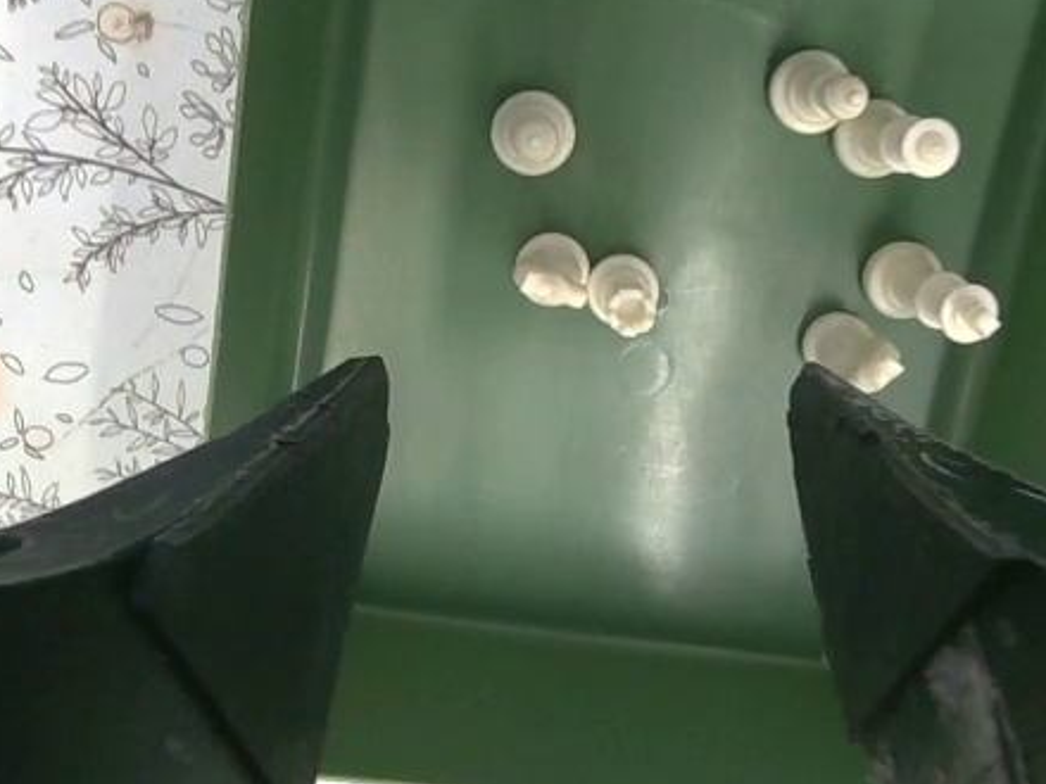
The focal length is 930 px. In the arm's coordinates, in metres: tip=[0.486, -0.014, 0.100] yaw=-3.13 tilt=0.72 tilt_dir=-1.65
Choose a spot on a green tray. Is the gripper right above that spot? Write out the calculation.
Green tray: pixel (588, 626)
Spot straight below the gripper: (564, 309)
Error right in the picture ≈ 0.010 m
Error up in the picture ≈ -0.093 m
Picture right, in the arm's axes = (cos(yaw), sin(yaw)) = (cos(-3.13), sin(-3.13)) = (-1.000, -0.012)
Picture up, in the arm's axes = (-sin(yaw), cos(yaw)) = (0.012, -1.000)
Move = error right × picture right + error up × picture up = 0.010 × (-1.000, -0.012) + (-0.093) × (0.012, -1.000) = (-0.011, 0.093) m
Target = tip + move = (0.486, -0.014) + (-0.011, 0.093) = (0.475, 0.079) m
Length of the move = √((-0.011)² + 0.093²) = 0.094 m
Lined up (within 0.02 m)? 0.094 ≥ 0.02, so no
